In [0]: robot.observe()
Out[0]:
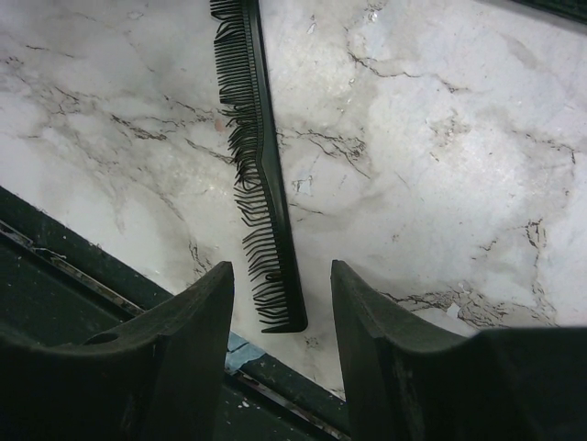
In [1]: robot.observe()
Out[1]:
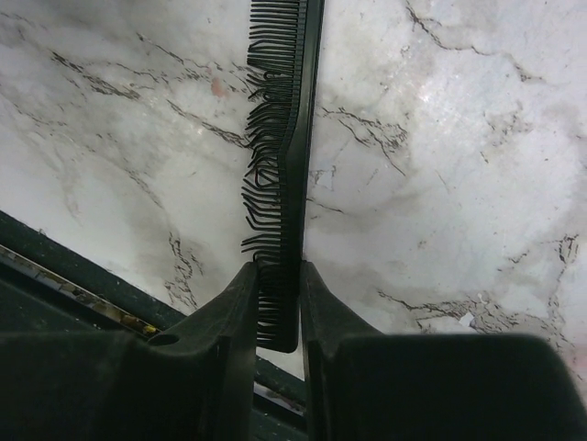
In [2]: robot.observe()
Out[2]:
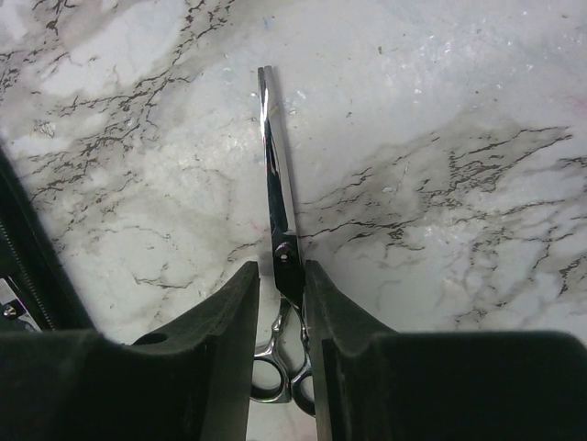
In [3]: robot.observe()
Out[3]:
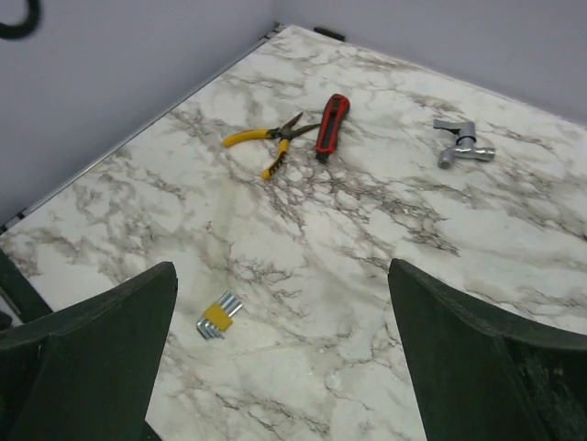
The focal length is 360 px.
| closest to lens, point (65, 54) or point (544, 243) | point (544, 243) |
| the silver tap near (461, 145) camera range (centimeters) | 53.7 |
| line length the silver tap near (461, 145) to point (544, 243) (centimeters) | 17.7 |
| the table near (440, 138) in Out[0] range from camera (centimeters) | 15.9 |
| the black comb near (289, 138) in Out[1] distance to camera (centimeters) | 12.9 |
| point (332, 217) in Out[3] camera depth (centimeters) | 50.6 |
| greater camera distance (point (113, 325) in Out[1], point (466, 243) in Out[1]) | point (113, 325) in Out[1] |
